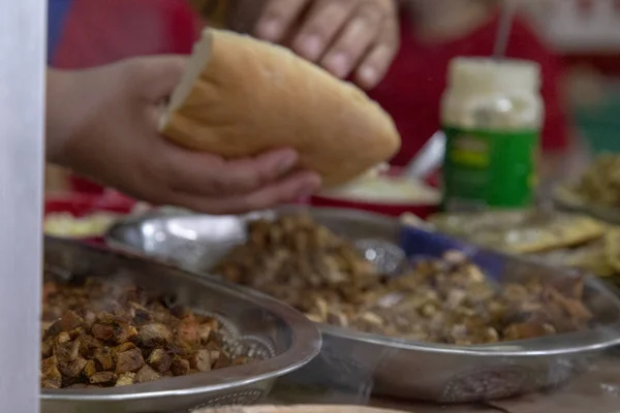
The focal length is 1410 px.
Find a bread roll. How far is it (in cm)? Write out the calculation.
Position in the image: (276, 109)
Edges: (181, 83), (398, 145)
Size in the image = √((398 − 181)² + (145 − 83)²) = 226 px
Physical size ≈ 15.8 cm
Depth = focal length × physical size ÷ size in the image = 1410 × 15.8 ÷ 226 = 98.6 cm
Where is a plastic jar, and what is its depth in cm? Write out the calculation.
Position in the image: (491, 133)
Edges: (485, 207), (497, 61)
Size in the image = √((497 − 485)² + (207 − 61)²) = 146 px
Physical size ≈ 13.2 cm
Depth = focal length × physical size ÷ size in the image = 1410 × 13.2 ÷ 146 = 127.5 cm
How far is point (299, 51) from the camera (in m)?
0.972
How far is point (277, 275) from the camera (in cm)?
110.2
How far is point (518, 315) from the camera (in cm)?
96.6
